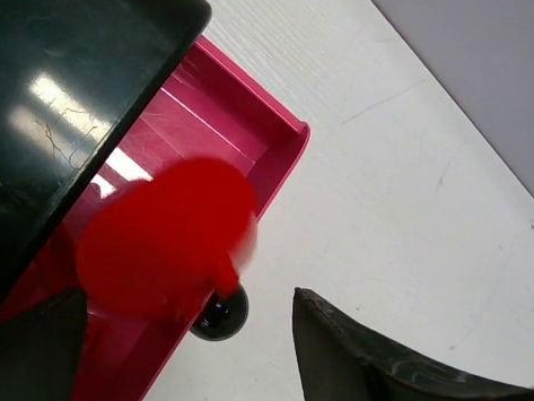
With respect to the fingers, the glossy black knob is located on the right.
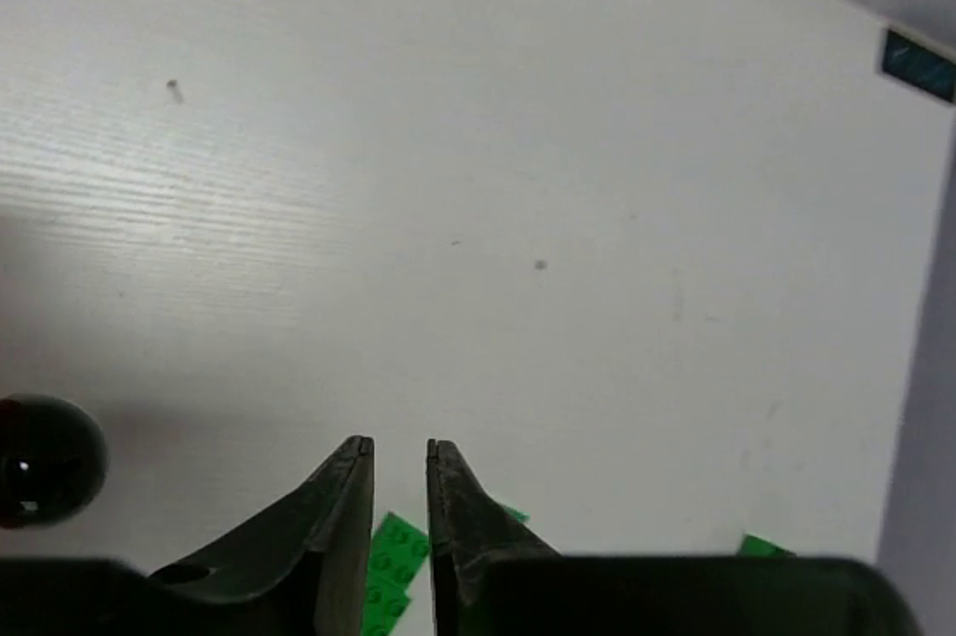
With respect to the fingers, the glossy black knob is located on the left.
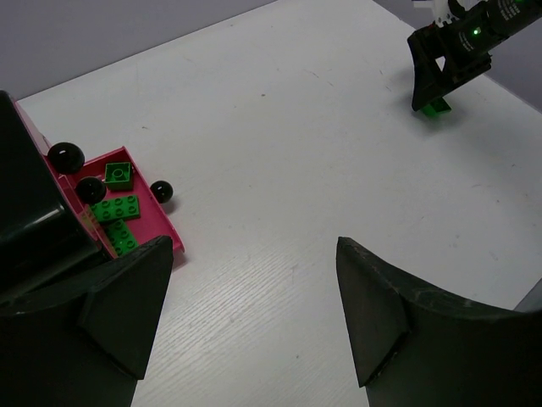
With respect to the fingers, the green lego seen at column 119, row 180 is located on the left.
